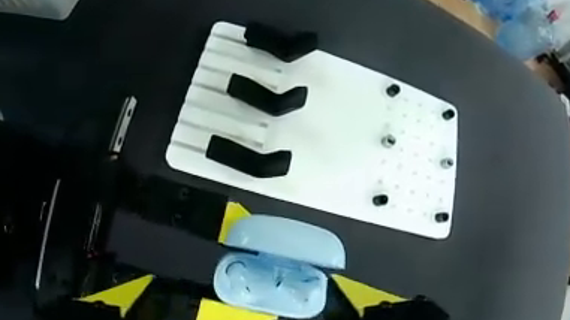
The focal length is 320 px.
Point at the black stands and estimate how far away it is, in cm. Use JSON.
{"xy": [250, 154], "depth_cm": 25.8}
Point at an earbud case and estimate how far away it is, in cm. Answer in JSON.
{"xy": [273, 268], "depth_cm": 12.3}
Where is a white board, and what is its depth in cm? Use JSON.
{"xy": [392, 141], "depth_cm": 28.9}
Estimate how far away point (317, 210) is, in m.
0.280
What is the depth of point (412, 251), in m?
0.284
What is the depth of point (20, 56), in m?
0.274
